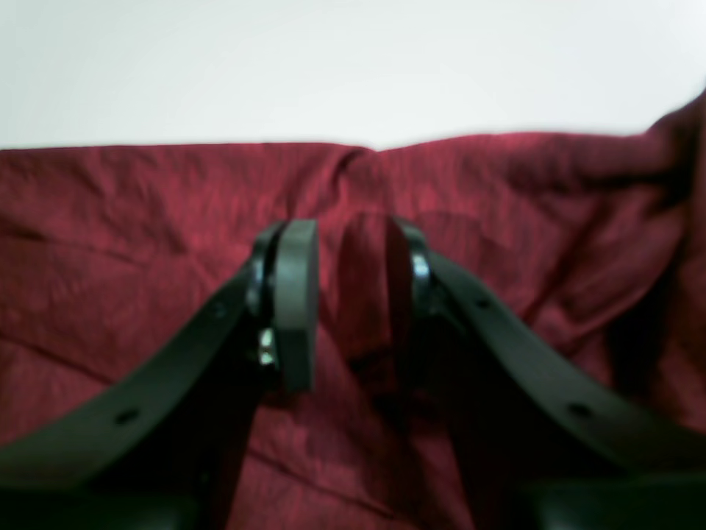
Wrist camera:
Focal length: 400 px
(1) what depth is pixel (426, 297) at
Report lengths in cm. Roughly is fine.
Solution: 9 cm
(2) What's the range from the camera to pixel (471, 291)? Report lengths in cm. Roughly is fine.
Solution: 9 cm
(3) At what distance from the camera does pixel (112, 459) appear? Report lengths in cm. Roughly is fine.
Solution: 5 cm
(4) Tell me how far into the scene pixel (165, 397) sits, measured from the camera. Report lengths in cm. Roughly is fine.
Solution: 6 cm
